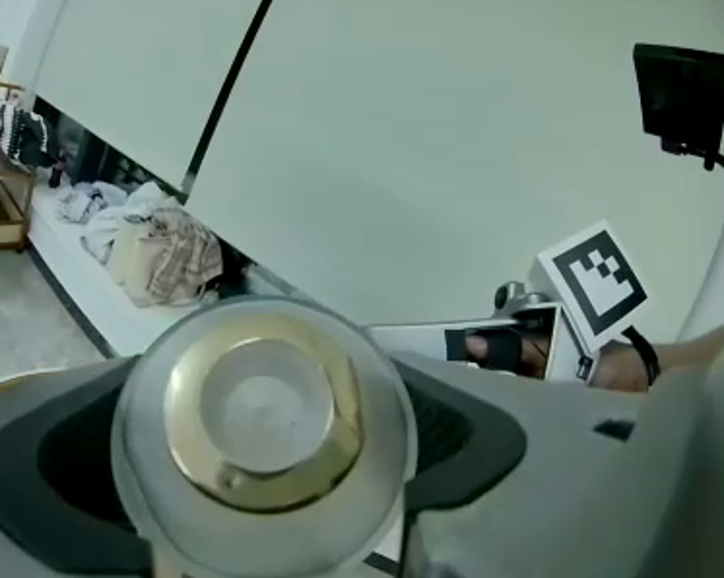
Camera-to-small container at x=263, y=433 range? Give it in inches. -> 3.2 inches
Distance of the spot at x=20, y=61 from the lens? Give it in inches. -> 25.0 inches
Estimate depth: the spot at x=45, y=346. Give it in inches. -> 29.4 inches
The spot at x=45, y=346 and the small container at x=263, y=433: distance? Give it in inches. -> 53.7 inches
